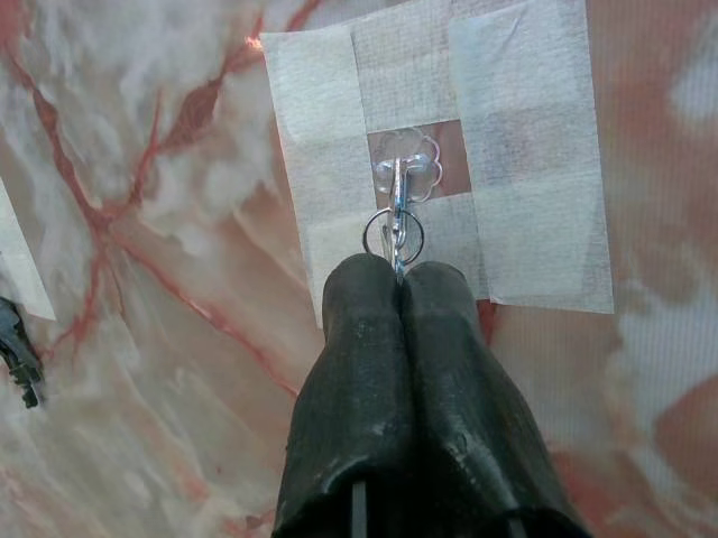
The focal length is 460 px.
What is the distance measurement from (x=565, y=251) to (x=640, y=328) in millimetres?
29

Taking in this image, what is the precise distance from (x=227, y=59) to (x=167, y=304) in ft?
0.38

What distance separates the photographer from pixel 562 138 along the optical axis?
11.6cm

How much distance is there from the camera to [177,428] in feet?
0.80

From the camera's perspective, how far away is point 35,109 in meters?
0.22

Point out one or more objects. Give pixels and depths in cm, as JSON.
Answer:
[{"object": "hook", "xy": [402, 178], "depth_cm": 13.9}]

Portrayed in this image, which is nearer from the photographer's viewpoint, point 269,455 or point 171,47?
point 171,47

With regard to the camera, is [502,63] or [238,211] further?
[238,211]

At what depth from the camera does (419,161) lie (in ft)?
0.44

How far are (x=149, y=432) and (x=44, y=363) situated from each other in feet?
0.33

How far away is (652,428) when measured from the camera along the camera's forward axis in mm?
128

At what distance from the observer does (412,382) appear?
0.214 feet

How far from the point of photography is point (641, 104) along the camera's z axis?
0.349 feet

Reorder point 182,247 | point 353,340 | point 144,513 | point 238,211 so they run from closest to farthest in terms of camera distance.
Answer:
point 353,340 < point 238,211 < point 182,247 < point 144,513

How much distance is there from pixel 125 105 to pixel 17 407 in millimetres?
284

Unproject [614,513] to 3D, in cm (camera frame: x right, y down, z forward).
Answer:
(7.9, 7.7, 14.1)

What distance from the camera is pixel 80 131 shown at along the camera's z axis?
0.685 feet

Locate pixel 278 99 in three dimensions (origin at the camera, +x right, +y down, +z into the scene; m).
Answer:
(-0.028, -0.057, 0.152)
